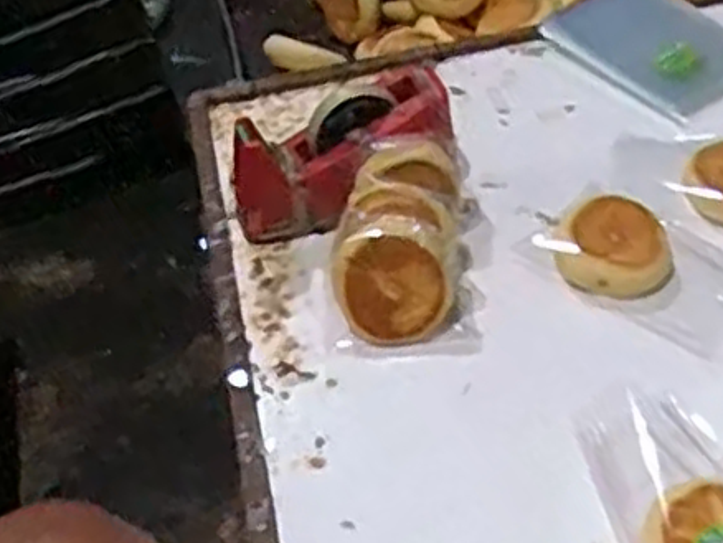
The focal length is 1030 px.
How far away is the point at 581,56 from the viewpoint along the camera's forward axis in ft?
3.651

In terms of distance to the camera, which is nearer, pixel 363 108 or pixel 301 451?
pixel 301 451

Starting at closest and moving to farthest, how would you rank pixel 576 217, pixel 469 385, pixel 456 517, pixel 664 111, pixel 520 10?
pixel 456 517 → pixel 469 385 → pixel 576 217 → pixel 664 111 → pixel 520 10

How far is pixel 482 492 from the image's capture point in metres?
0.749

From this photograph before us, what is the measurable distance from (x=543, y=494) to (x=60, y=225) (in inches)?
31.54

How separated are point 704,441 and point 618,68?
505mm

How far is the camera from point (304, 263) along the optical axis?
0.913m

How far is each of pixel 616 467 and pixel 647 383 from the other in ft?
0.249

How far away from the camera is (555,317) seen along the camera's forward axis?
32.89 inches

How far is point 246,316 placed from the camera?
88.3 cm

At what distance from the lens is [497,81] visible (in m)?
1.079

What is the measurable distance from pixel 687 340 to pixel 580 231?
0.140 m

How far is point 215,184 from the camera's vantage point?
981 mm

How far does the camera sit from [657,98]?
108.5 cm

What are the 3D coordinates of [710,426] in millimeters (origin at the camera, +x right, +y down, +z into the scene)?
(251, 111, 737)

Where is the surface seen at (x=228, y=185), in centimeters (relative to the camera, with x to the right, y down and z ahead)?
(-12.4, -8.0, 96.3)

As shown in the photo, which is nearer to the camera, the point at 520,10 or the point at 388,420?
the point at 388,420

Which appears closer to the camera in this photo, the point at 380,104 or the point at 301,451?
the point at 301,451

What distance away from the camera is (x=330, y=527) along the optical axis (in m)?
0.735

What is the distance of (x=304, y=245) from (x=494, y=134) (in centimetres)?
24.6

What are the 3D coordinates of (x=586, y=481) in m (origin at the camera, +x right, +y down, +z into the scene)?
(0.161, 0.150, 0.734)

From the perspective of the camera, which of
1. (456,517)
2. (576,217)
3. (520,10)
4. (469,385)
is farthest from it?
(520,10)

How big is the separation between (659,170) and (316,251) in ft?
1.244
